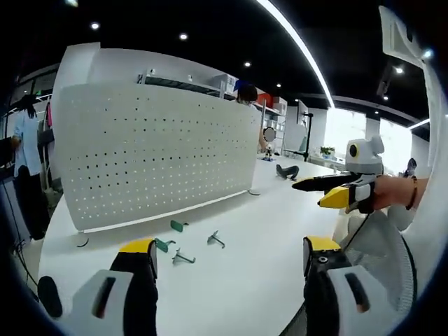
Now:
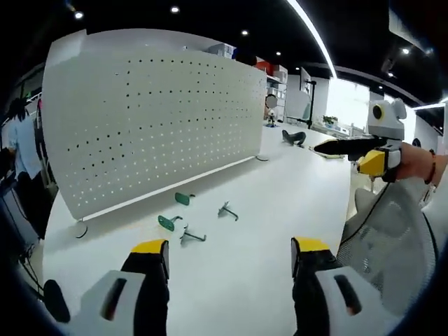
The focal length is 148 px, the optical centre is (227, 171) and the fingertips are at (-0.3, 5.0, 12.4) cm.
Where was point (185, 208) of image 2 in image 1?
[178, 234]
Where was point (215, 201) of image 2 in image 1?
[206, 230]
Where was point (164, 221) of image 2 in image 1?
[159, 243]
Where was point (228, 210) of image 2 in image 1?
[216, 238]
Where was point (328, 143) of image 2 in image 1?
[306, 181]
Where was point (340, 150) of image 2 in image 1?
[317, 186]
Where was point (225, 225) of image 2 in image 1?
[213, 252]
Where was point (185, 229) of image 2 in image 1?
[177, 251]
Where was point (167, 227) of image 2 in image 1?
[162, 248]
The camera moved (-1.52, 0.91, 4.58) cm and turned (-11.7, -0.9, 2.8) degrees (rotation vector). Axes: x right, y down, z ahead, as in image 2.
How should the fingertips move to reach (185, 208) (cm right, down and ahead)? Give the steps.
Match in image 1: (178, 234)
Lens distortion: small
Without the rotation = (178, 234) rotated by (11.7, 0.9, -2.8) degrees = (186, 203)
Shift in y = 203 − 208 = -5 px, too small to triangulate
Estimated depth ≈ 32.6 cm
Right of the camera ≈ -9.8 cm
Down from the camera ≈ 8.7 cm
Offset = (right, down, depth) − fingertips = (-9.8, 8.7, 32.6) − (-0.3, 5.0, 12.4) = (-9.5, 3.7, 20.2) cm
If I closed now, would that point be between the fingertips? no
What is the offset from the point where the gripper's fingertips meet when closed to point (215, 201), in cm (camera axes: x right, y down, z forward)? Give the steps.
Match in image 1: (206, 230)
Lens distortion: small
Without the rotation = (206, 230) rotated by (11.7, 0.9, -2.8) degrees = (212, 198)
Shift in x = 212 − 215 = -3 px, too small to triangulate
Estimated depth ≈ 36.0 cm
Right of the camera ≈ -2.8 cm
Down from the camera ≈ 7.4 cm
Offset = (right, down, depth) − fingertips = (-2.8, 7.4, 36.0) − (-0.3, 5.0, 12.4) = (-2.5, 2.4, 23.6) cm
If I closed now, would that point be between the fingertips? no
